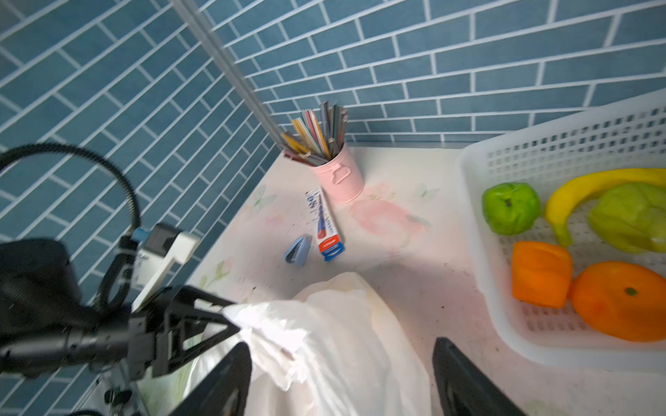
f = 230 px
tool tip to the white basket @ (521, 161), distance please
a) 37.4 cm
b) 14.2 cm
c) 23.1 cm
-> a)
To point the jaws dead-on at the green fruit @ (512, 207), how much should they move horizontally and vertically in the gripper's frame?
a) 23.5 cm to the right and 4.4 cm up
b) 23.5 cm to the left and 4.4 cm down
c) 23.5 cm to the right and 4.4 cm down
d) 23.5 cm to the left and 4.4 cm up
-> c)
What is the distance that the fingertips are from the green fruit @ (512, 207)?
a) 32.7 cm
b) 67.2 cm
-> a)
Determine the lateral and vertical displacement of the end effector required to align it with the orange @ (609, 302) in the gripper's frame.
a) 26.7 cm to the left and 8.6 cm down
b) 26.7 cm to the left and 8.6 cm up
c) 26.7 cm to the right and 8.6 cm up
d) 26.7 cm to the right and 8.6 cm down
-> d)
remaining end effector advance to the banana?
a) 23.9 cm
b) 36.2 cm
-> a)
